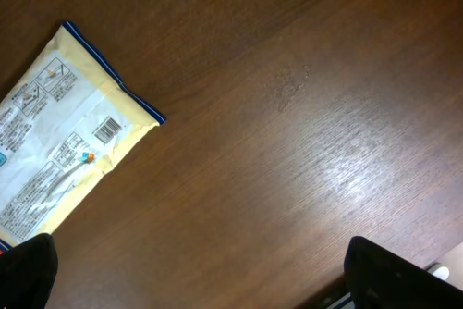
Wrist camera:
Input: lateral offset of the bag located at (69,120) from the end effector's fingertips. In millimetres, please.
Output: 131 mm left, roughly.
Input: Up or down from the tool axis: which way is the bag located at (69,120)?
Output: It's down.
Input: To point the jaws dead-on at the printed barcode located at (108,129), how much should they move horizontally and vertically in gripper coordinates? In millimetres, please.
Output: Shift 93 mm left and 44 mm down.
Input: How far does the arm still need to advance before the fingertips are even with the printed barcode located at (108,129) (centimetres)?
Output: 20.7 cm along the approach axis.
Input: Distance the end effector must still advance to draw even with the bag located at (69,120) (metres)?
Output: 0.207 m forward.
